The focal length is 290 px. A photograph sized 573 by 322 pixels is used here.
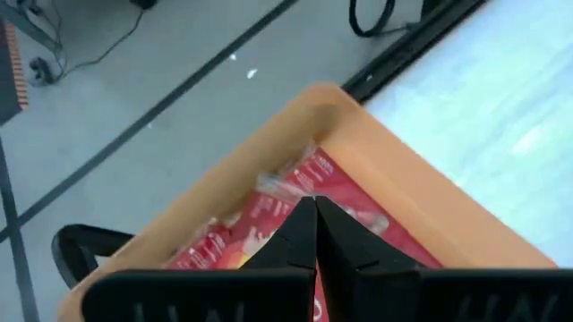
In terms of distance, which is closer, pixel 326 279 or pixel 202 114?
pixel 326 279

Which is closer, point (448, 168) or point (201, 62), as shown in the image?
point (448, 168)

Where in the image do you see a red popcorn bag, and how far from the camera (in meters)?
(288,194), 0.236 meters

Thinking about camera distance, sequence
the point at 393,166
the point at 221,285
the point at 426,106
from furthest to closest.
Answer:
1. the point at 426,106
2. the point at 393,166
3. the point at 221,285

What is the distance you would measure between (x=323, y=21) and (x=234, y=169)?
1472mm

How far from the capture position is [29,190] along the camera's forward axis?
5.153 ft

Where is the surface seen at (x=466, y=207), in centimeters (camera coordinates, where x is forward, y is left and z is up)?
(18.1, -11.1, -2.7)

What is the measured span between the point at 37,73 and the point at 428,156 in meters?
2.560

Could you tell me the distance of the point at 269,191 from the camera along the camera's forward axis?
0.791 ft

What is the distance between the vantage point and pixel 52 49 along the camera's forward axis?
2000 millimetres

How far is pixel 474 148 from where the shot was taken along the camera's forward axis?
0.737ft

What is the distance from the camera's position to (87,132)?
5.309ft

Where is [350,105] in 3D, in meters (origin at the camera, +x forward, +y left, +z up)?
(0.207, -0.044, 0.041)

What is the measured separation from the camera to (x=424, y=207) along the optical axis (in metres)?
0.208

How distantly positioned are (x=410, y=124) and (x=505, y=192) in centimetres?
8.5

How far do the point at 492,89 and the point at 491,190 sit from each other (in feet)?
0.287

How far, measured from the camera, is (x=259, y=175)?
9.07 inches

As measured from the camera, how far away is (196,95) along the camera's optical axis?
150.4 centimetres
